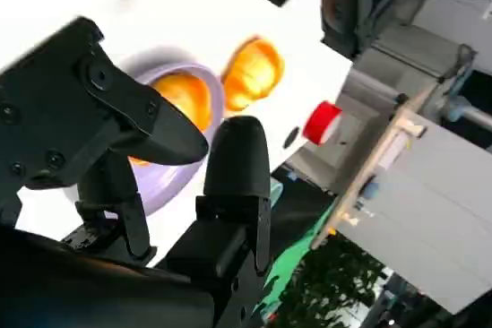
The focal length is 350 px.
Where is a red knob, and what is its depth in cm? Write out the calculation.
Location: (321, 122)
Edge pixels: (310, 140), (334, 104)
Apparent span = √((334 - 310)² + (140 - 104)²) = 43 px
Actual span ≈ 9.4 cm
Depth = focal length × actual span / apparent span = 350 × 9.4 / 43 = 76.5 cm
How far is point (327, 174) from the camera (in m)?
2.183
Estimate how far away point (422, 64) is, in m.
1.810
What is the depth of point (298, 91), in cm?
63.8
